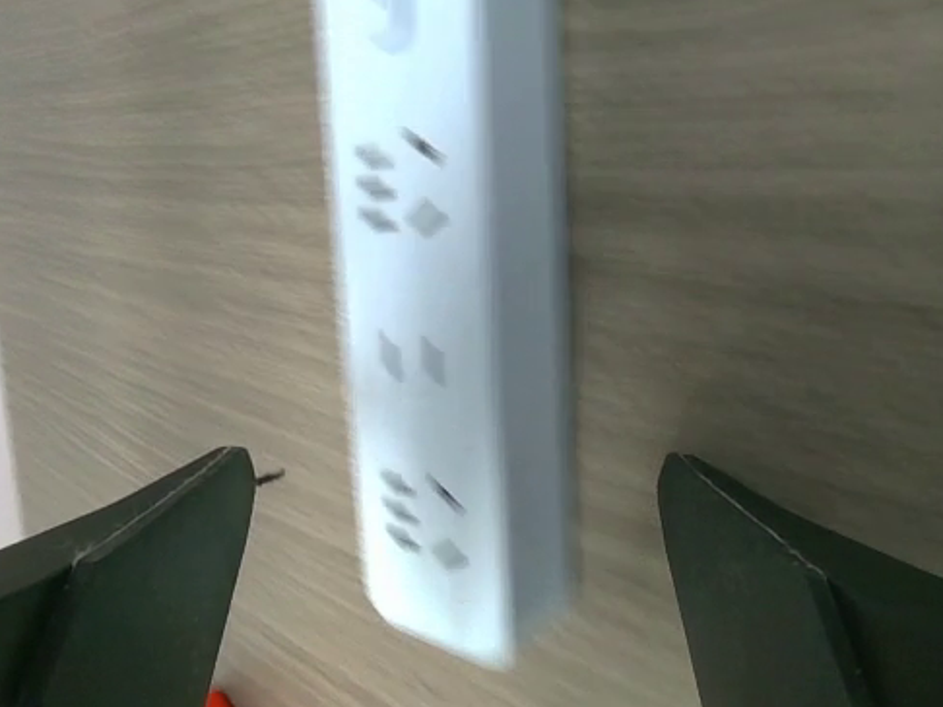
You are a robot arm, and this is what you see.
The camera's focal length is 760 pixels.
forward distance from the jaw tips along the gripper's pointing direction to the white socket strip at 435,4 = 5.7 cm
